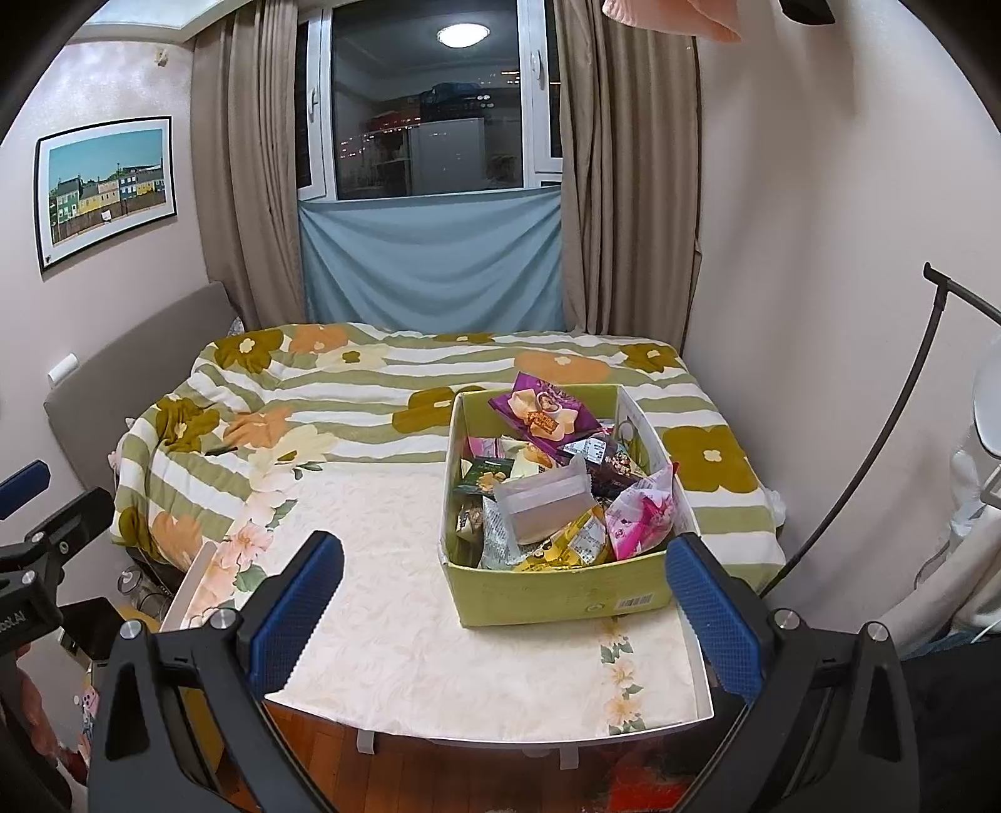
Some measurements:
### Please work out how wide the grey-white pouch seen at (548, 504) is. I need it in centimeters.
5.9

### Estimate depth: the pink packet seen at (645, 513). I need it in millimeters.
342

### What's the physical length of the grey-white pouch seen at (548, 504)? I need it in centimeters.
9.4

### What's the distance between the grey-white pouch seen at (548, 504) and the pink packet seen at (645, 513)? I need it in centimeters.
9.5

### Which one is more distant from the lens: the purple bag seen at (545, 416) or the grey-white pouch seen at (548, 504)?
purple bag

